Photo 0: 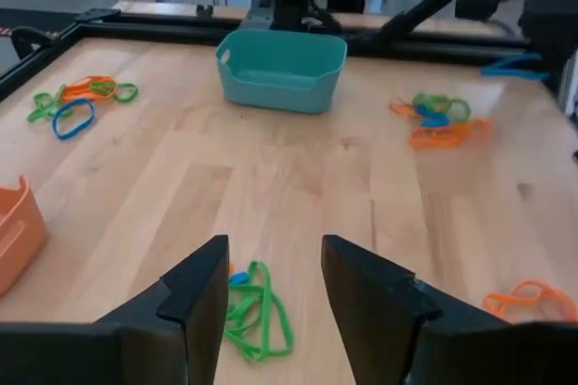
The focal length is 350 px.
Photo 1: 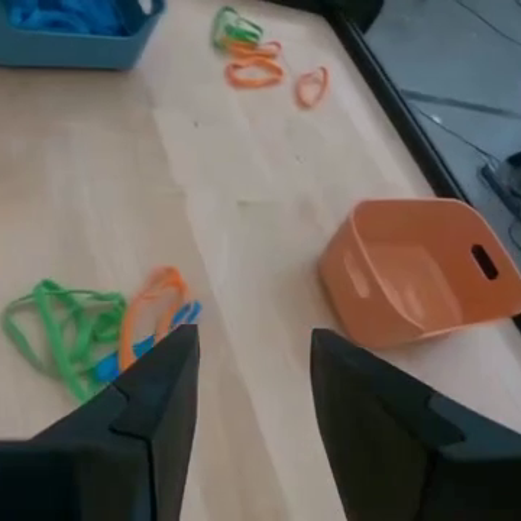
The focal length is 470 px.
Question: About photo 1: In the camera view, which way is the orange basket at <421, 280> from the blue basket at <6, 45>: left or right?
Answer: Right

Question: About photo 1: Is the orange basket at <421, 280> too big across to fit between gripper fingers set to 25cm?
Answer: No

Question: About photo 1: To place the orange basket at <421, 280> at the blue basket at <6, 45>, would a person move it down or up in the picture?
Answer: Up

